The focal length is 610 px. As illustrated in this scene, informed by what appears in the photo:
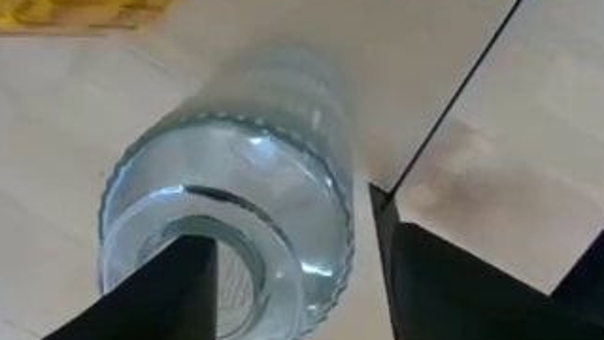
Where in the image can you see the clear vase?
[234,238]

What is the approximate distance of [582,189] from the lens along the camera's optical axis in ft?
0.908

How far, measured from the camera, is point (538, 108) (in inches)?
10.51

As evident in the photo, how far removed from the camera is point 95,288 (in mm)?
305

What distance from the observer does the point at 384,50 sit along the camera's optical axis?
0.714 feet

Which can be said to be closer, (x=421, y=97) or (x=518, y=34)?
(x=421, y=97)

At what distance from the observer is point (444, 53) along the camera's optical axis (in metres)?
0.217

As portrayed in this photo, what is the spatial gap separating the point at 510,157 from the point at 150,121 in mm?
161

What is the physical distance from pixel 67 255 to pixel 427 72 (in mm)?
197

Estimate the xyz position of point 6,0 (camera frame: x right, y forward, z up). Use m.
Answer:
(-0.065, 0.127, 0.037)

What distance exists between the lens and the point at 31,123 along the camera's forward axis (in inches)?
11.03

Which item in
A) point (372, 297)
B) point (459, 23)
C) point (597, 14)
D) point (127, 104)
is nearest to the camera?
point (459, 23)

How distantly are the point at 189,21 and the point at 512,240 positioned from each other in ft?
0.568

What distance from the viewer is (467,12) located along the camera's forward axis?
21.3cm

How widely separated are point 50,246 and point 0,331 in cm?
6.1

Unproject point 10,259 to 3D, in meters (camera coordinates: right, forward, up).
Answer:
(-0.150, 0.303, -0.046)

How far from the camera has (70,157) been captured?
0.932ft

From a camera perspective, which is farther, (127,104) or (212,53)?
(127,104)
